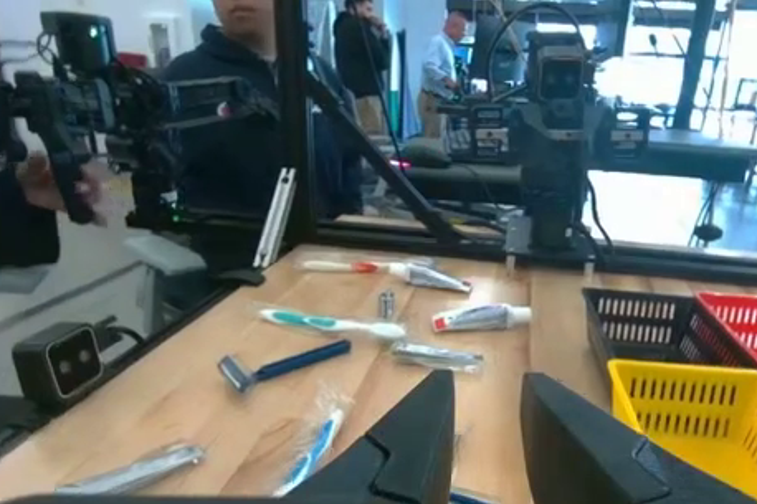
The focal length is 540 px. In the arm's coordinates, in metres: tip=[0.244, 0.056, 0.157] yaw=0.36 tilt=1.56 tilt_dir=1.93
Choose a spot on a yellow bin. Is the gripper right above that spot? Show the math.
Yellow bin: at (721, 413)
Spot straight below the gripper: below the image
Gap right in the image ≈ 0.193 m
Gap up in the image ≈ 0.226 m
Image right, in the arm's axes = (cos(yaw), sin(yaw)) = (cos(0.36), sin(0.36)) = (0.936, 0.352)
Image up, in the arm's axes = (-sin(yaw), cos(yaw)) = (-0.352, 0.936)
Move = gap right × image right + gap up × image up = 0.193 × (0.936, 0.352) + 0.226 × (-0.352, 0.936) = (0.101, 0.279) m
New position = tip + move = (0.244, 0.056) + (0.101, 0.279) = (0.345, 0.335) m
Length of the move = √(0.101² + 0.279²) = 0.297 m
Lined up (within 0.02 m)? 0.297 ≥ 0.02, so no
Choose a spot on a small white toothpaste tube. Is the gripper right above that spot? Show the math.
Small white toothpaste tube: at (493, 318)
Spot straight below the gripper: below the image
Gap right in the image ≈ 0.047 m
Gap up in the image ≈ 0.405 m
Image right, in the arm's axes = (cos(yaw), sin(yaw)) = (cos(0.36), sin(0.36)) = (0.936, 0.352)
Image up, in the arm's axes = (-sin(yaw), cos(yaw)) = (-0.352, 0.936)
Move = gap right × image right + gap up × image up = 0.047 × (0.936, 0.352) + 0.405 × (-0.352, 0.936) = (-0.099, 0.396) m
New position = tip + move = (0.244, 0.056) + (-0.099, 0.396) = (0.145, 0.452) m
Length of the move = √((-0.099)² + 0.396²) = 0.408 m
Lined up (within 0.02 m)? 0.408 ≥ 0.02, so no
